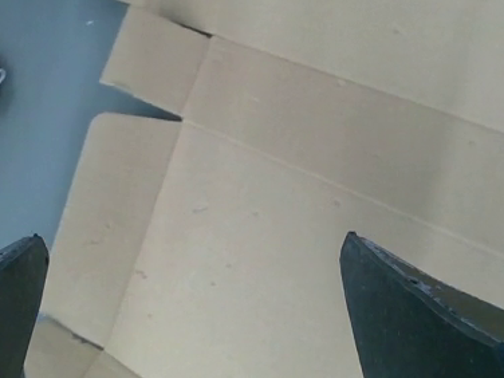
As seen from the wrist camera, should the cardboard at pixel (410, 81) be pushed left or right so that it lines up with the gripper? left
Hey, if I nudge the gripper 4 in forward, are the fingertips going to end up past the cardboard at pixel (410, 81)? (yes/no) no
